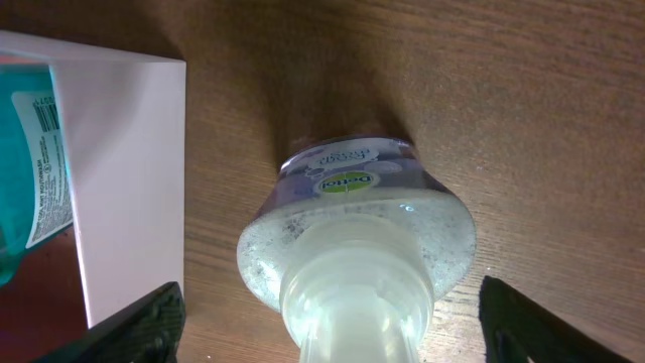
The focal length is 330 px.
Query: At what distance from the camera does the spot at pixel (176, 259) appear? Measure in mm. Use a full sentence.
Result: The camera is separated from the spot at pixel (176, 259) by 220 mm.
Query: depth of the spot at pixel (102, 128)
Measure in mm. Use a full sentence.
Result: In this image, the depth of the spot at pixel (102, 128) is roughly 125 mm.
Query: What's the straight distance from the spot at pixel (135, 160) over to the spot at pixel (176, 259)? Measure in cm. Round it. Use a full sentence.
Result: Measured in 3D, the distance from the spot at pixel (135, 160) to the spot at pixel (176, 259) is 9 cm.
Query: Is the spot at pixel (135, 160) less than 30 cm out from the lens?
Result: yep
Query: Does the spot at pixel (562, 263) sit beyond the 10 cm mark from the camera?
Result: yep
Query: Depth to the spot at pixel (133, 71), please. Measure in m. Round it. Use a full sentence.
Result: The estimated depth of the spot at pixel (133, 71) from the camera is 0.14 m.
